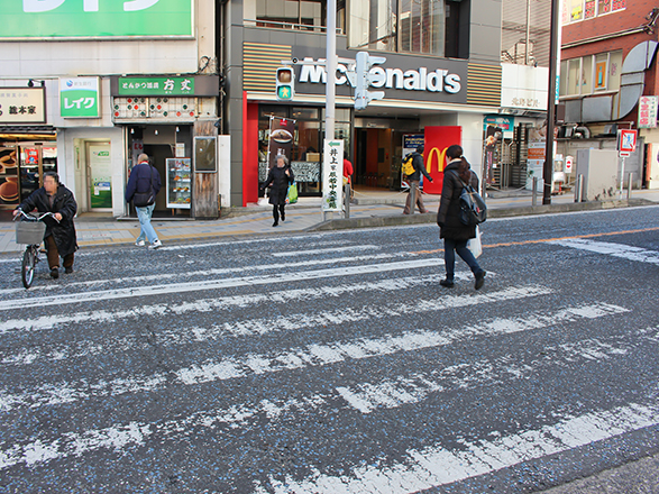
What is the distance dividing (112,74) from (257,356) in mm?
14406

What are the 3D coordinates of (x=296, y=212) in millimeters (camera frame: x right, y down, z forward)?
(-1047, -1097, 17419)

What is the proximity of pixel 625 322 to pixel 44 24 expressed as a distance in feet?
57.2

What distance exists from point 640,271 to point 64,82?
15.8 meters

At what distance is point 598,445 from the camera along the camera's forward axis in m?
3.51

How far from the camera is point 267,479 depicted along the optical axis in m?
3.05

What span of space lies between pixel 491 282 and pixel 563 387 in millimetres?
3440

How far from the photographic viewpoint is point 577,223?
45.3 feet

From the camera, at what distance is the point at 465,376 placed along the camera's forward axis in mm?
4510

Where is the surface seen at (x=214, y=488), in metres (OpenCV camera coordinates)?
(-0.63, 1.32, 2.96)

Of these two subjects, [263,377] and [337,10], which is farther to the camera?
[337,10]

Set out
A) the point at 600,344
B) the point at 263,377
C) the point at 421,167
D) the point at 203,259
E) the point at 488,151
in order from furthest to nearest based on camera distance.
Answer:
the point at 488,151, the point at 421,167, the point at 203,259, the point at 600,344, the point at 263,377

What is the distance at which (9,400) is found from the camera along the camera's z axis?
4000 millimetres

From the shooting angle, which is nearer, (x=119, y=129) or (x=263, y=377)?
(x=263, y=377)

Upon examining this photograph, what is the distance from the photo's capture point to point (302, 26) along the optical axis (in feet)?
60.2

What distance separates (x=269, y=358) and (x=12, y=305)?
3.78 m

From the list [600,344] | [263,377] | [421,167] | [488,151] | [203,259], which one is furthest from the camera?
[488,151]

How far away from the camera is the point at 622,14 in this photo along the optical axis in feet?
87.6

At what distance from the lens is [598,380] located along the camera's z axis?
4.49m

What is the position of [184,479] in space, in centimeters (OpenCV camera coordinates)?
(-81, 131, 303)

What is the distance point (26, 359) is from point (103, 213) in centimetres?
1405

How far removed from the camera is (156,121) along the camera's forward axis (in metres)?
16.7

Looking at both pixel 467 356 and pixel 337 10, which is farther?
pixel 337 10
